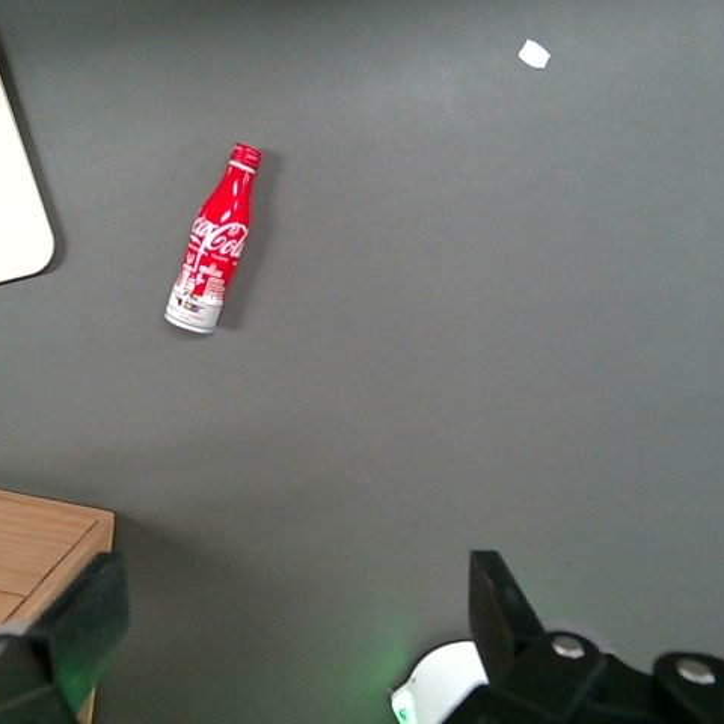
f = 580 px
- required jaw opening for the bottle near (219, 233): 0.052 m
